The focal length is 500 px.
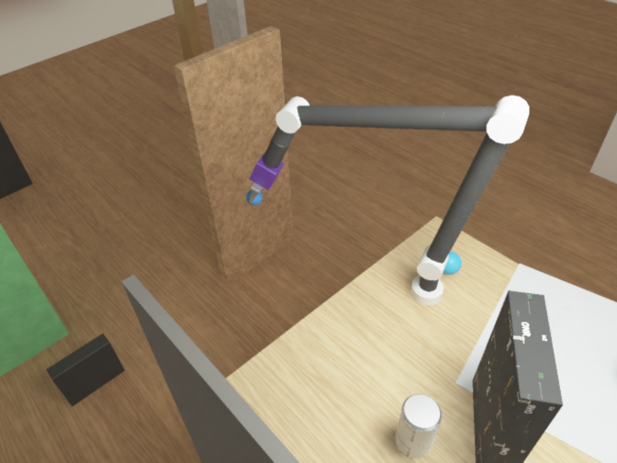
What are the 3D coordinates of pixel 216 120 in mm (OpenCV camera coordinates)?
(-338, -405, 1825)

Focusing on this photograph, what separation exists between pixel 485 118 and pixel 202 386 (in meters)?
0.595

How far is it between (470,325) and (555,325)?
180 millimetres

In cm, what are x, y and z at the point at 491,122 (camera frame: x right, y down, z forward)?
(28.8, -17.2, 80.7)

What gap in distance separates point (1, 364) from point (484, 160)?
206.4 cm

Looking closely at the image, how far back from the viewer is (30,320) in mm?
2018

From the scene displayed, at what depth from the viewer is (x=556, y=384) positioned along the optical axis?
27.74 inches

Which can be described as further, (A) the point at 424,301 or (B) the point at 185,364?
(A) the point at 424,301

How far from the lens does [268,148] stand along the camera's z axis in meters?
1.106

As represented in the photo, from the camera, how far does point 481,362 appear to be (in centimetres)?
95.8

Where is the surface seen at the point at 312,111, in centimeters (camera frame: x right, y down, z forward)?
(0.8, -23.8, 99.8)

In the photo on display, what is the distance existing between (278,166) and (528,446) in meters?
0.718

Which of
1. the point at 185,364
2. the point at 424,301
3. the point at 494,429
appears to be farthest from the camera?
the point at 424,301

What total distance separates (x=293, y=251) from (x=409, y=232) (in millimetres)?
608

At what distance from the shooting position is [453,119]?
0.850 metres

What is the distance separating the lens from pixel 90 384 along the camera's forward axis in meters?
1.960

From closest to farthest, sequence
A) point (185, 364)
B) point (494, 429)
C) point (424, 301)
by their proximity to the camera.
point (185, 364), point (494, 429), point (424, 301)

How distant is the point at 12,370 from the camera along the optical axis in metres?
2.077

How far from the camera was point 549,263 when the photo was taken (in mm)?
2437

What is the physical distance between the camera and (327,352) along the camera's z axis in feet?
3.538

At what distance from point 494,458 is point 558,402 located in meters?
0.205
